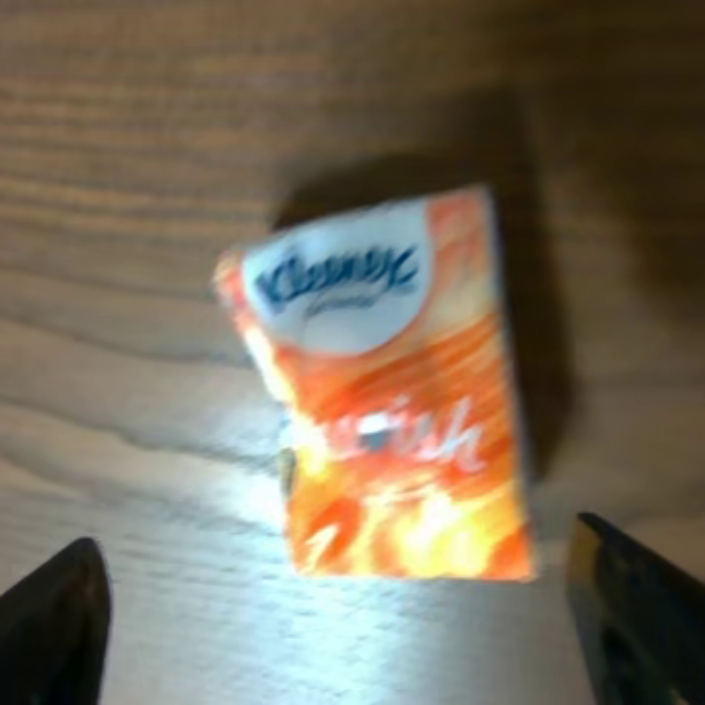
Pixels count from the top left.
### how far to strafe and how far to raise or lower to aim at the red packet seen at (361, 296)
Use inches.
0.3 inches right, 1.3 inches up

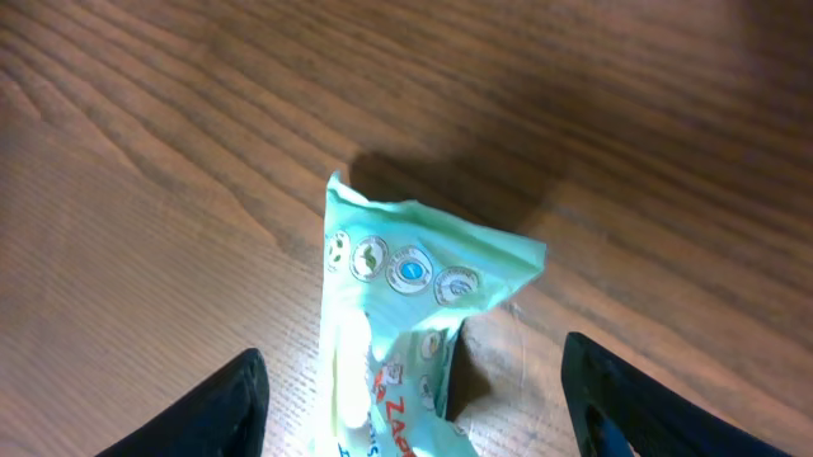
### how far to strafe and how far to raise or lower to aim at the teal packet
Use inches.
0.3 inches right, 0.4 inches up

